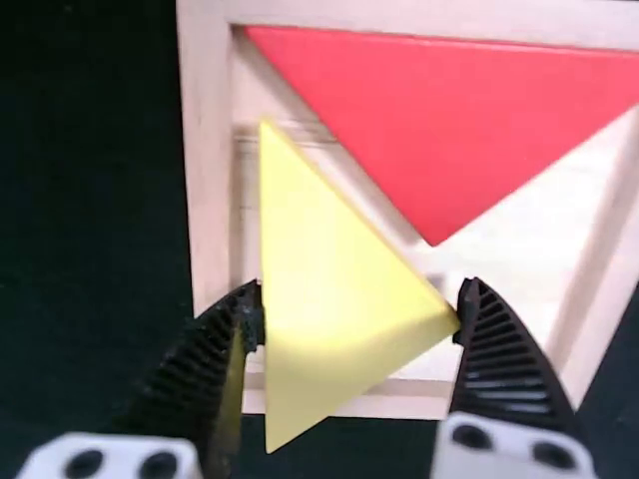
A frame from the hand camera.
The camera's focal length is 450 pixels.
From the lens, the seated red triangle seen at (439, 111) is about 11.4 centimeters away.
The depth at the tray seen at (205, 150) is 11.6 centimeters.
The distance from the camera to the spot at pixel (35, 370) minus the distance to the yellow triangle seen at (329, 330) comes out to 3.0 centimeters.
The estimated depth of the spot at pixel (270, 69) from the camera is 11.3 centimeters.
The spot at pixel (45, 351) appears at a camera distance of 14.8 centimeters.
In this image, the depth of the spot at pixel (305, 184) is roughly 11.1 centimeters.
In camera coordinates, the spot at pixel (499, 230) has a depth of 13.6 centimeters.
